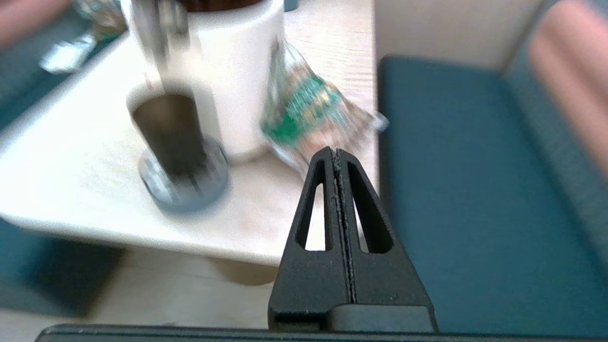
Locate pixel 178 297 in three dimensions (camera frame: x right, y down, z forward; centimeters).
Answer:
(-42.8, 42.4, 102.8)

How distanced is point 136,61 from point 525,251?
99.4cm

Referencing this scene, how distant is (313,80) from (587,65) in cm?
75.3

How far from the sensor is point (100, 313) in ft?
3.27

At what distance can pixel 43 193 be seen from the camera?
45.6cm

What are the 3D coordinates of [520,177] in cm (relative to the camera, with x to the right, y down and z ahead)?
(59.1, 1.6, 83.1)

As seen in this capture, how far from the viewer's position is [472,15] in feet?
3.34

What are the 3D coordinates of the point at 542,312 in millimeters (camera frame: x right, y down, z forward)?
(480, 285, 612)

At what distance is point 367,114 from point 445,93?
641 mm

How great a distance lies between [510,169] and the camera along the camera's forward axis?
85.1cm

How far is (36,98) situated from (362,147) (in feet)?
3.88

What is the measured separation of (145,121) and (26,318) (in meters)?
1.10

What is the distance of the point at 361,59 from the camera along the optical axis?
0.72 meters

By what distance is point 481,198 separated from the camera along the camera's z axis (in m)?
0.79

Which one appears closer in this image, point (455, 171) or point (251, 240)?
point (251, 240)

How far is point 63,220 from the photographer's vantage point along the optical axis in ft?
1.39

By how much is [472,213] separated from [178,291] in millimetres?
945

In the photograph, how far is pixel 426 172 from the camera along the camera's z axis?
84.5cm

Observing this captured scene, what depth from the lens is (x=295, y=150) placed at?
0.46m

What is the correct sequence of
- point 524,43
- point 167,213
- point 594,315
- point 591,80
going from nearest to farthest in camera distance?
point 167,213 < point 594,315 < point 591,80 < point 524,43

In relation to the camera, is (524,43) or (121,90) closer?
(121,90)

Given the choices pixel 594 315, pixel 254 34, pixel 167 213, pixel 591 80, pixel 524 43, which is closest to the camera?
pixel 254 34

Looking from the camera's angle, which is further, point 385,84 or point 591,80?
point 385,84
